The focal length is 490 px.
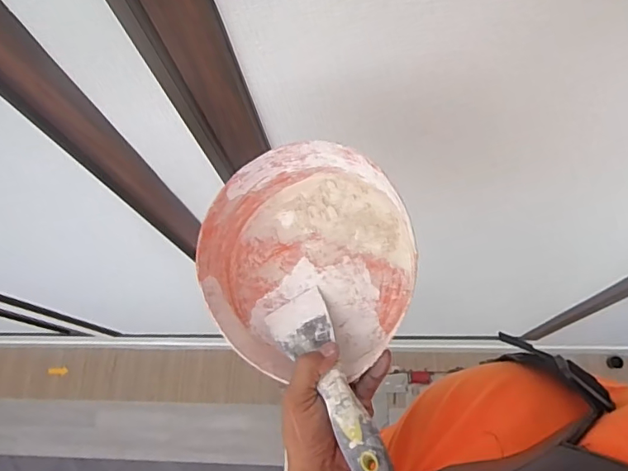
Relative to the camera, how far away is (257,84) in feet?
1.842

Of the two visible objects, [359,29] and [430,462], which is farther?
[359,29]

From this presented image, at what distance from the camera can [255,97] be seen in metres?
0.579

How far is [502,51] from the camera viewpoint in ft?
1.630

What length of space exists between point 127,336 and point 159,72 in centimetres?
211.3

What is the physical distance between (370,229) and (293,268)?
88 millimetres

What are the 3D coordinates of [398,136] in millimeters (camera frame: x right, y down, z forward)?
(116, -135, 665)

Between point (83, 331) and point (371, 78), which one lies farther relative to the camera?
point (83, 331)

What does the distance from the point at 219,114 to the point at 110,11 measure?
0.201 metres

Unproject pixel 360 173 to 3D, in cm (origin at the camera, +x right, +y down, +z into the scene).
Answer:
(4.5, -6.0, 46.5)

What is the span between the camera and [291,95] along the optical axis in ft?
1.916

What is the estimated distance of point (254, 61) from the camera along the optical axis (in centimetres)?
52.4

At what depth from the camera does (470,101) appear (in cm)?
58.4

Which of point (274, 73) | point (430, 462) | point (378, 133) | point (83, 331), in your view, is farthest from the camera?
point (83, 331)

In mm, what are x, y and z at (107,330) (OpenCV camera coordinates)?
(-969, 443, 2276)

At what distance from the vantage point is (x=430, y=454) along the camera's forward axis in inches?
14.54

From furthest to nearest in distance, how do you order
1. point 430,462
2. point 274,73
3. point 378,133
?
point 378,133, point 274,73, point 430,462

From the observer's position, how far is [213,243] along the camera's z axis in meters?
0.475

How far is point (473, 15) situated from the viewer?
0.454 metres

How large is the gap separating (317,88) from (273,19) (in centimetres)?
12.2

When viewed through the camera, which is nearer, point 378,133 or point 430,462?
point 430,462

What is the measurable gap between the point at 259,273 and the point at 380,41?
27.0 cm

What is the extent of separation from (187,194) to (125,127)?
19.3cm
